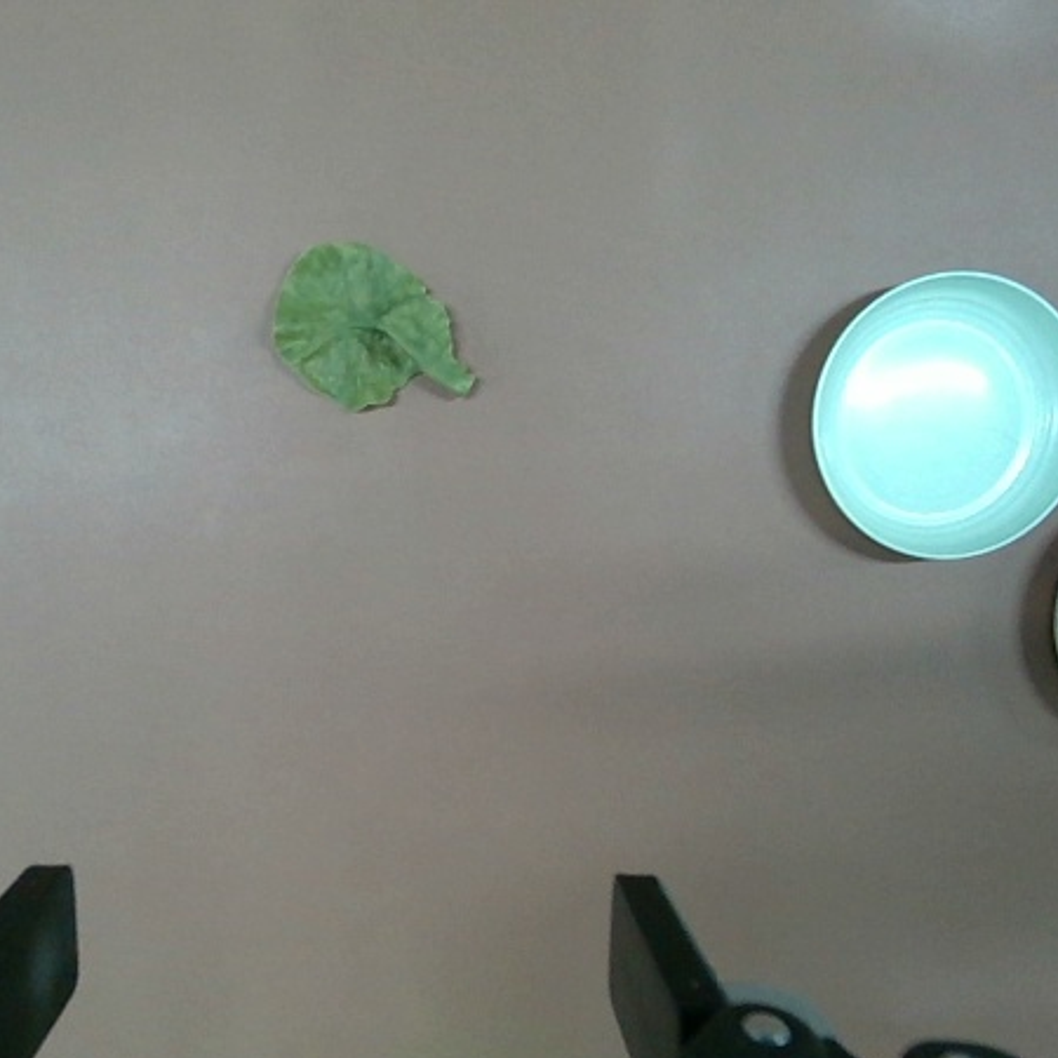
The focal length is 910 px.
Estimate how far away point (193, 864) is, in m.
0.68
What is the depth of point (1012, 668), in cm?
67.6
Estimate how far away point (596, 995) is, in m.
0.70
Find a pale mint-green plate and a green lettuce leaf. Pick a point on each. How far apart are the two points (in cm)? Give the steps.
Pale mint-green plate: pixel (955, 400), depth: about 64.7 cm
Green lettuce leaf: pixel (360, 327), depth: about 63.7 cm
Difference in the image plane: about 42.8 cm
Depth difference = 64.7 - 63.7 = 1.0 cm
Distance = sqrt(difference in the image plane^2 + depth difference^2) = sqrt(42.8^2 + 1.0^2) = 42.8 cm
